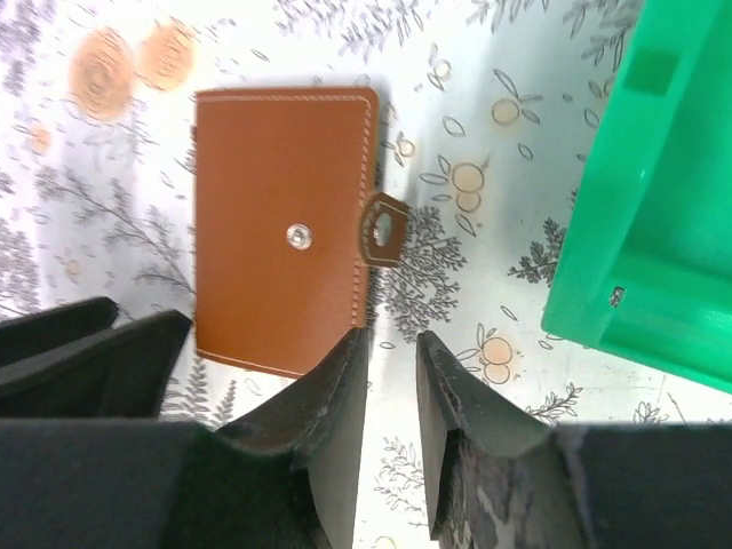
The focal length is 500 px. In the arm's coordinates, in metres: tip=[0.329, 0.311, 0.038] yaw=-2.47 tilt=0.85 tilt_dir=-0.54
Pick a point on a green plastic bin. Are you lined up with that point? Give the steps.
Green plastic bin: pixel (707, 288)
Where the gripper would land if it went straight down: (426, 322)
Gap right in the image ≈ 0.082 m
Gap up in the image ≈ 0.018 m
Image right, in the arm's axes = (cos(yaw), sin(yaw)) = (cos(-2.47), sin(-2.47)) = (-0.783, -0.622)
Image up, in the arm's axes = (-sin(yaw), cos(yaw)) = (0.622, -0.783)
Move = gap right × image right + gap up × image up = 0.082 × (-0.783, -0.622) + 0.018 × (0.622, -0.783) = (-0.053, -0.065) m
Goal = tip + move = (0.329, 0.311) + (-0.053, -0.065) = (0.276, 0.246) m
Length of the move = √((-0.053)² + (-0.065)²) = 0.084 m
Lined up (within 0.02 m)? 0.084 ≥ 0.02, so no
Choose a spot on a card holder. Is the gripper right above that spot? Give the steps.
Card holder: pixel (293, 211)
Where the gripper would land if it went straight down: (426, 322)
Gap right in the image ≈ -0.048 m
Gap up in the image ≈ 0.041 m
Image right, in the arm's axes = (cos(yaw), sin(yaw)) = (cos(-2.47), sin(-2.47)) = (-0.783, -0.622)
Image up, in the arm's axes = (-sin(yaw), cos(yaw)) = (0.622, -0.783)
Move = gap right × image right + gap up × image up = -0.048 × (-0.783, -0.622) + 0.041 × (0.622, -0.783) = (0.063, -0.002) m
Goal = tip + move = (0.329, 0.311) + (0.063, -0.002) = (0.392, 0.309) m
Length of the move = √(0.063² + (-0.002)²) = 0.063 m
Lined up (within 0.02 m)? 0.063 ≥ 0.02, so no
